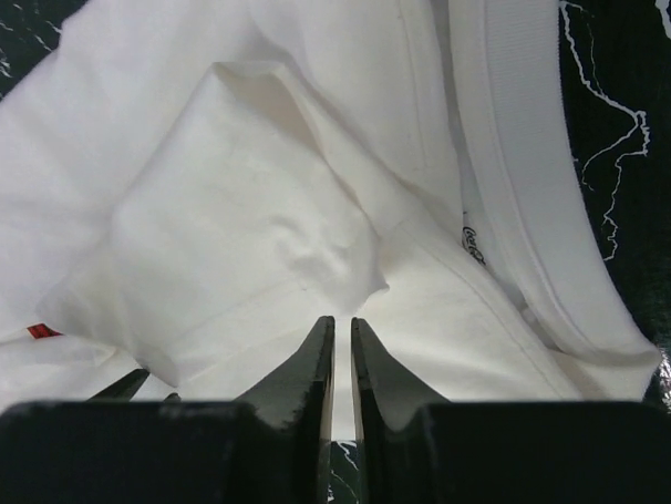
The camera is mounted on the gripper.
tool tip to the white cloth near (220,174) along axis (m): 0.060
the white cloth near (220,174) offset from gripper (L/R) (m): left by 0.048
